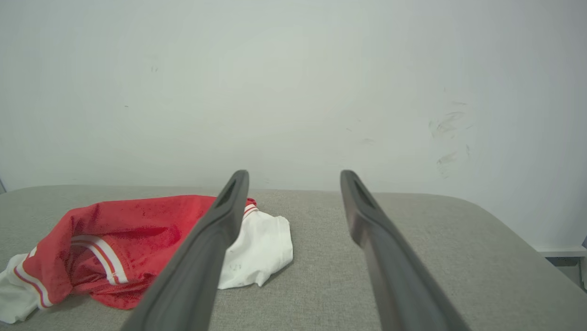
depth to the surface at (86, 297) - 242 mm
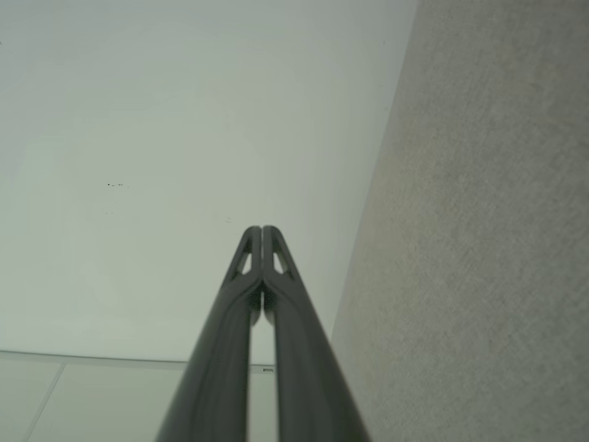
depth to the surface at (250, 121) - 555 mm
